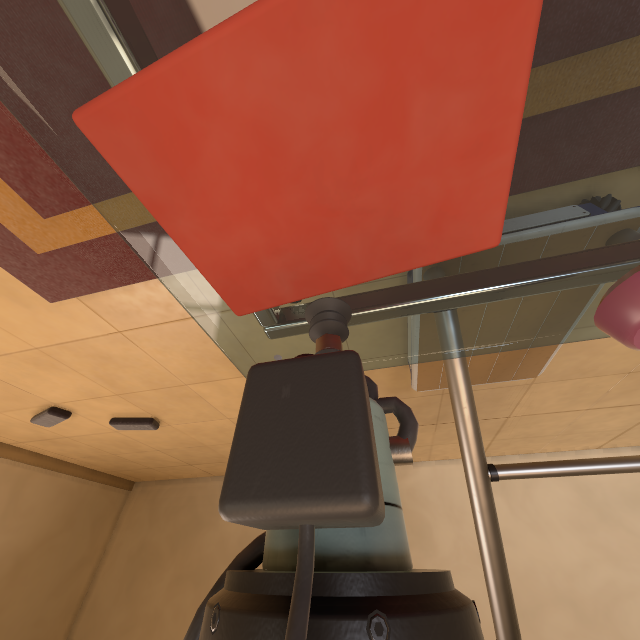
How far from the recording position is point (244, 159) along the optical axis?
0.592 ft

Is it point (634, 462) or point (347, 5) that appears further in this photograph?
point (634, 462)

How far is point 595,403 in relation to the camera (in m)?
1.539

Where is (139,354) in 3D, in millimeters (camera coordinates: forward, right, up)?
(1166, -827, -158)

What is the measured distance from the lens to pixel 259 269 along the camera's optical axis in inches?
9.77

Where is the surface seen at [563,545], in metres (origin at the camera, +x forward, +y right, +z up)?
(1.842, 1.763, -1.633)

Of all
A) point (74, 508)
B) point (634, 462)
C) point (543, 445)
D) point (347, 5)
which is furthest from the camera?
point (74, 508)

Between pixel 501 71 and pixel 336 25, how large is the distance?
3.89 inches

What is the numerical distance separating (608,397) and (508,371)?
1067 mm

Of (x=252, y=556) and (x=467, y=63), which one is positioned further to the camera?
(x=467, y=63)

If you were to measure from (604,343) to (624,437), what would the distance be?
5.244 feet

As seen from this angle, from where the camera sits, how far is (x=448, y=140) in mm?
173

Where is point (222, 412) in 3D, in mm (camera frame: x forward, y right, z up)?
(1615, -619, -587)

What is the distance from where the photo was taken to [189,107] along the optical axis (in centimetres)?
16.0

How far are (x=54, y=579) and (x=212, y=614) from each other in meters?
3.751

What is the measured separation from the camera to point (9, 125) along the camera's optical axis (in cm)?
53.9

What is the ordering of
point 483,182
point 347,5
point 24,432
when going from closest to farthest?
point 347,5 < point 483,182 < point 24,432

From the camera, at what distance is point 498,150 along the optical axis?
177 millimetres

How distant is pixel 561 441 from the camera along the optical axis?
2.020m

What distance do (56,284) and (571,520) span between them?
11.124 ft

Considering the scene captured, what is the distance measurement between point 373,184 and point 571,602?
2933 mm

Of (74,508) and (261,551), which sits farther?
(74,508)

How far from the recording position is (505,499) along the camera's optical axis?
208.3 centimetres
